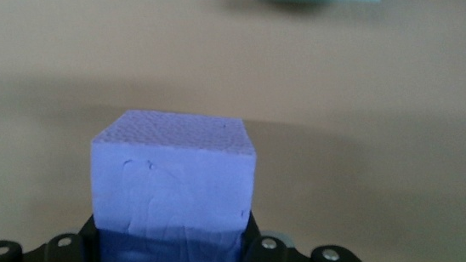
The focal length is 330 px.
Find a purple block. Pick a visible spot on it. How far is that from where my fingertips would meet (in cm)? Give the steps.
Where the fingertips would meet: pixel (175, 222), depth ≈ 16.4 cm
Purple block: pixel (173, 174), depth ≈ 11.0 cm
Forward = object depth − fingertip depth = 11.0 − 16.4 = -5.4 cm
Right of the fingertips ≈ 0.3 cm
Down from the fingertips ≈ -3.7 cm
Total distance = √(forward² + right² + down²) = √((-5.4)² + 0.3² + (-3.7)²) = 6.6 cm
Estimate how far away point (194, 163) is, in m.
0.11
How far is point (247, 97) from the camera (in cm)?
22.8
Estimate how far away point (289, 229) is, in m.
0.25
